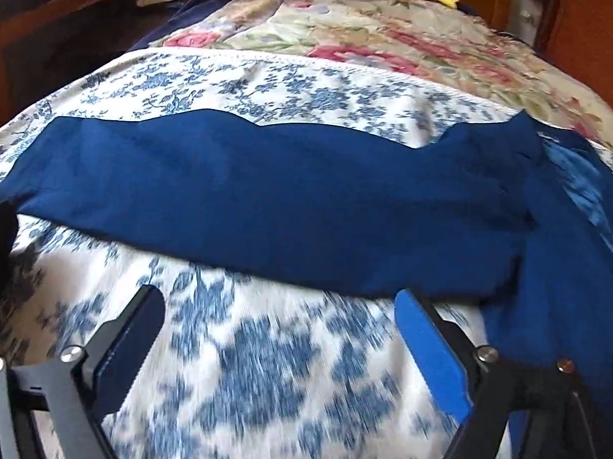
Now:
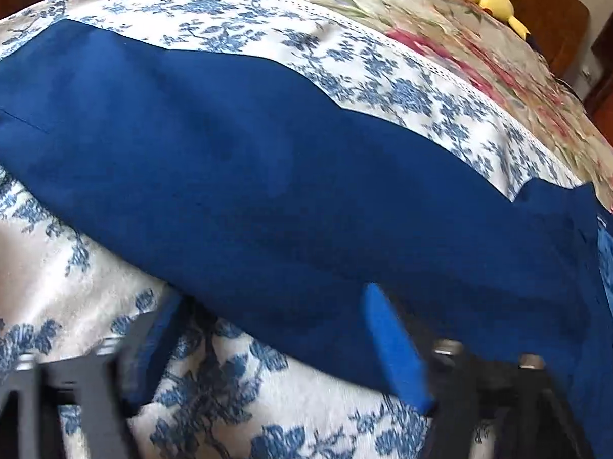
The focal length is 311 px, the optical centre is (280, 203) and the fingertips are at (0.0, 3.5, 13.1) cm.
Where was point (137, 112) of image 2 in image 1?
[128, 166]
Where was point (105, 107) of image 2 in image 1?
[107, 169]
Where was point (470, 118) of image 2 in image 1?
[387, 98]
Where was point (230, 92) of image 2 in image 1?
[185, 139]
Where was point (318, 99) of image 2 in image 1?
[241, 125]
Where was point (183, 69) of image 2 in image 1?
[153, 132]
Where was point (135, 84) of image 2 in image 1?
[123, 150]
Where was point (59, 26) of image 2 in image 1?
[56, 123]
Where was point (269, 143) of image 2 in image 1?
[216, 164]
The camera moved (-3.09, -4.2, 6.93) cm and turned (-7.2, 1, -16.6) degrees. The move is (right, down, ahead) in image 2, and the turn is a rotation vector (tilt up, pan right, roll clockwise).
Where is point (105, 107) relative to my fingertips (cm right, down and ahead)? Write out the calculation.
Match in image 1: (107, 169)
Lens distortion: noticeable, but triangulation still works here
Corrected for the turn = (107, 169) rotated by (7.2, -1, 16.6) degrees = (118, 77)
Parallax in y = 77 - 107 = -30 px
Pixels from centre = 77 - 203 = -126 px
Depth = (focal length × move down - pixels from centre × move ahead) / parallax = (311 × (-4.2) - (-126) × 6.93) / (-30) = (-1306.2 - (-873.18)) / (-30) = -433.02 / (-30) = 14.4 cm
Right of the camera ≈ -9.6 cm
Down from the camera ≈ -5.2 cm
Offset = (right, down, depth) - fingertips = (-9.6, -5.2, 14.4) - (0.0, 3.5, 13.1) = (-9.6, -8.7, 1.3) cm
Would closing now pinch that exact spot? no
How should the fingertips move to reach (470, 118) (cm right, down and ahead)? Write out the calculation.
Match in image 1: (387, 98)
Lens distortion: too large to triangulate
Depth ≈ 26.3 cm
Right of the camera ≈ 19.1 cm
Down from the camera ≈ -8.6 cm
Offset = (right, down, depth) - fingertips = (19.1, -8.6, 26.3) - (0.0, 3.5, 13.1) = (19.1, -12.1, 13.2) cm
Would closing now pinch that exact spot? no
